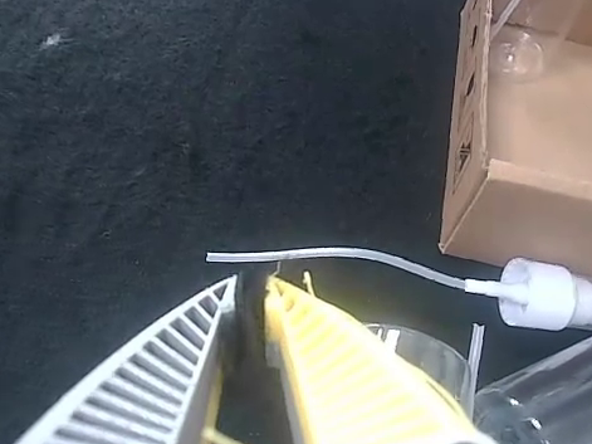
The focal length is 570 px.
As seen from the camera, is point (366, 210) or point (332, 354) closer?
point (332, 354)

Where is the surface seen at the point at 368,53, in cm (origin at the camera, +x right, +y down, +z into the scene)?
(3.8, -8.7, 29.1)

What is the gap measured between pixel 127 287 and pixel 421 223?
11.9cm

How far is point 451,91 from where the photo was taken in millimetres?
281

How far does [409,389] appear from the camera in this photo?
9.5cm

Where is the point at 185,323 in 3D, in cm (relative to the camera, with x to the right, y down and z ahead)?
(-2.2, 2.0, 11.5)

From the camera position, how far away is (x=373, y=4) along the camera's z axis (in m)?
0.313

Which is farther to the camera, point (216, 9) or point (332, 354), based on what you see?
point (216, 9)

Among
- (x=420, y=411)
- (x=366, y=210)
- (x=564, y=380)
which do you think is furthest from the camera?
(x=366, y=210)

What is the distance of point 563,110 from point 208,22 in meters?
0.182

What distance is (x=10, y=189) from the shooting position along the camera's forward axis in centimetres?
23.7

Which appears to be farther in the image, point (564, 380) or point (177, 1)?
point (177, 1)

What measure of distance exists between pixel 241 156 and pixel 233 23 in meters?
0.090

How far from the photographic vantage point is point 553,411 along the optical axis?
0.169 metres

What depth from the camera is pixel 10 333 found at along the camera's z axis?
0.207 meters

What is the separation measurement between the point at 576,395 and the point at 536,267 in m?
0.045

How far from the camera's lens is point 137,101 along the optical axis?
10.36 inches

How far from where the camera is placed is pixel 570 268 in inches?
8.06

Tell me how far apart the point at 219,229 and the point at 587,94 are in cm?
18.9

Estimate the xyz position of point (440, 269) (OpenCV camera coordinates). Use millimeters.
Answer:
(55, 18, 219)

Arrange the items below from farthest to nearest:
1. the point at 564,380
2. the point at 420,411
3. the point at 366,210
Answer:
the point at 366,210 → the point at 564,380 → the point at 420,411

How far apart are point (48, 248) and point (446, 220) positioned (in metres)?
0.156

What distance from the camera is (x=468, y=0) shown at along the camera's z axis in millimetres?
303
